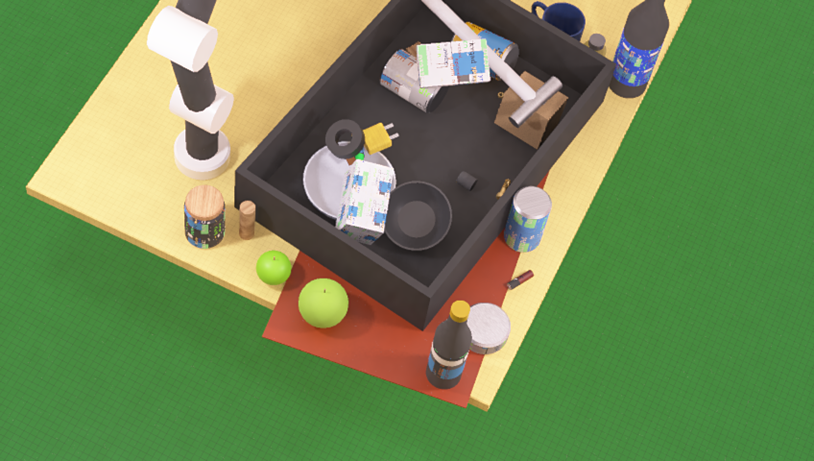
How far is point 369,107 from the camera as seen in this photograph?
3095 millimetres

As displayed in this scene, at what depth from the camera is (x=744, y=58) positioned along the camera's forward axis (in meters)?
4.11

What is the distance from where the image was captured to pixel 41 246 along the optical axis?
3662 mm

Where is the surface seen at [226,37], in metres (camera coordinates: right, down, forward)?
(-0.335, -0.356, 3.149)

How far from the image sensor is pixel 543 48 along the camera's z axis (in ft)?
10.24

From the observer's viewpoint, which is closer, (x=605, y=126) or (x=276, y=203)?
(x=276, y=203)

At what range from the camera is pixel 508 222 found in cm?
293.8

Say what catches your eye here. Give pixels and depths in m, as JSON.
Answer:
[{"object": "can", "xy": [488, 327], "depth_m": 2.852}, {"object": "bottle", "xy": [450, 348], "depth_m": 2.701}]

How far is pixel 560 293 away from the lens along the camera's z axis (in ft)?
12.23

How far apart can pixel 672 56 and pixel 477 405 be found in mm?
1528

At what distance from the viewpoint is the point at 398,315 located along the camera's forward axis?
2.89m

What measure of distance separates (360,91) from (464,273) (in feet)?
1.40

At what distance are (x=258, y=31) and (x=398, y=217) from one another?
48.3cm

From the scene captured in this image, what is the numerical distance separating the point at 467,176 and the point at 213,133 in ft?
1.52

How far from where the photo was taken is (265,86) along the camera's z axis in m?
3.10

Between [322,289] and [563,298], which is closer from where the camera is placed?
[322,289]

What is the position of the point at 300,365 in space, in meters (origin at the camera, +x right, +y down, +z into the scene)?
(-0.223, 0.284, 3.579)

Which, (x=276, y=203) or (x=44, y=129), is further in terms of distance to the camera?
(x=44, y=129)
